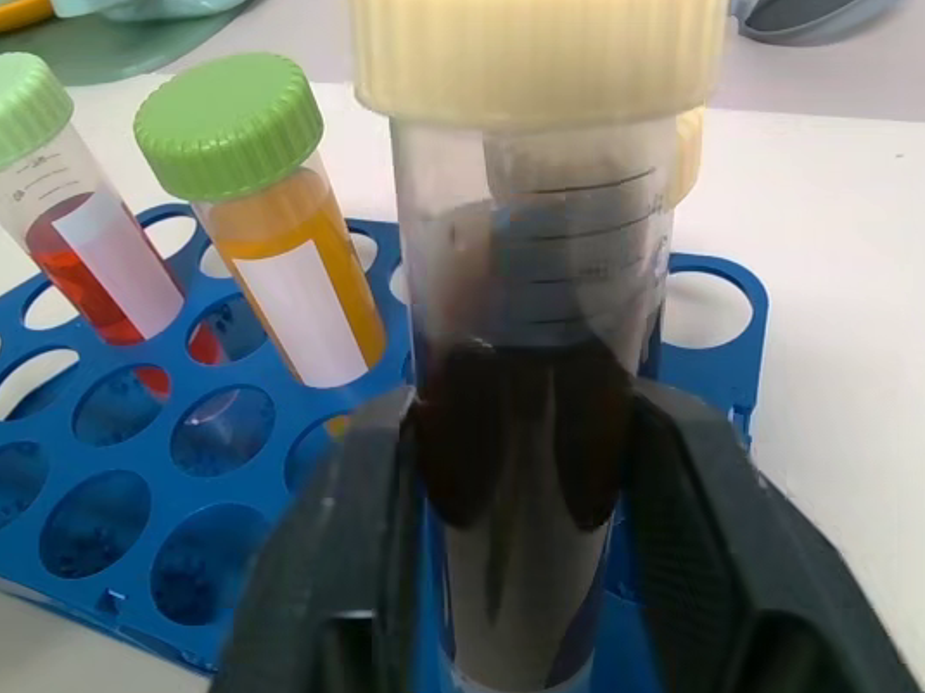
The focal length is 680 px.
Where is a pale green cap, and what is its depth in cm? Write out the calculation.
Position in the image: (234, 125)
Edges: (148, 162), (312, 92)
Span in pixels = sqrt((312 - 148)^2 + (162 - 92)^2) = 178 px
Actual span: about 3.4 cm
Depth = focal length * actual span / span in pixels = 680 * 3.4 / 178 = 13.0 cm
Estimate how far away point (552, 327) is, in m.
0.070
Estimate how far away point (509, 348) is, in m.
0.072
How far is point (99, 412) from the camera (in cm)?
18.9
